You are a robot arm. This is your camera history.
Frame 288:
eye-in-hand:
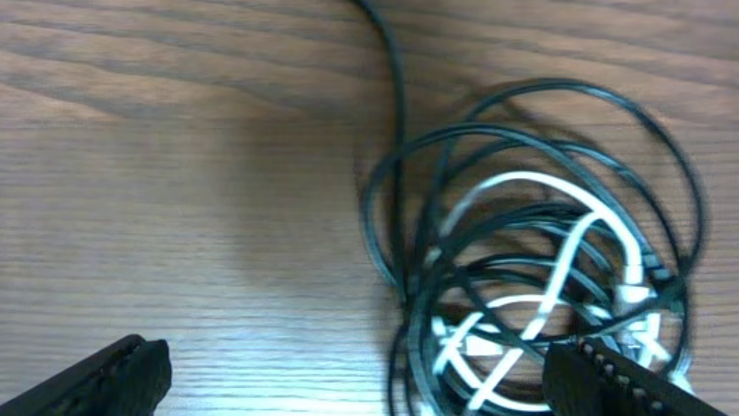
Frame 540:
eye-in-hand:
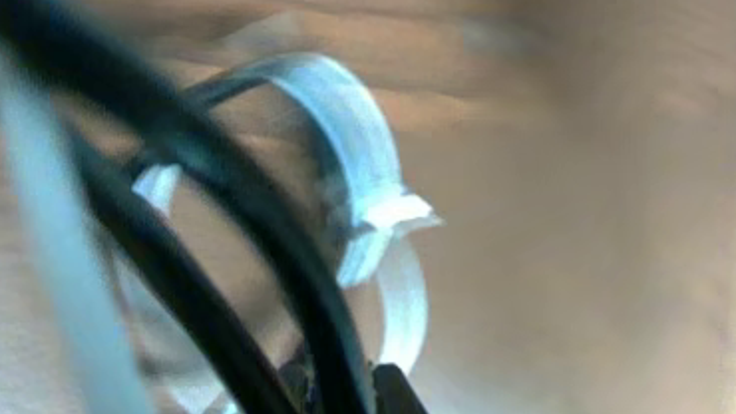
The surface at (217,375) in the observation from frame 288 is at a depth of 19.6cm.
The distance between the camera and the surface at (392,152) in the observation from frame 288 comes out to 21.1cm.
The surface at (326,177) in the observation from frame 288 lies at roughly 20.8cm from the camera.
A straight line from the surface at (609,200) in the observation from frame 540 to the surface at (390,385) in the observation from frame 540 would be 37.3cm long.
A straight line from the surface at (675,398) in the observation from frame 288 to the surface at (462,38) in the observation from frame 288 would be 18.7cm long.
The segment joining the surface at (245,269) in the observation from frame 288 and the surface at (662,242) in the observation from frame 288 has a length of 19.8cm.
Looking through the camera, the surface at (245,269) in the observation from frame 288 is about 20.1cm away.
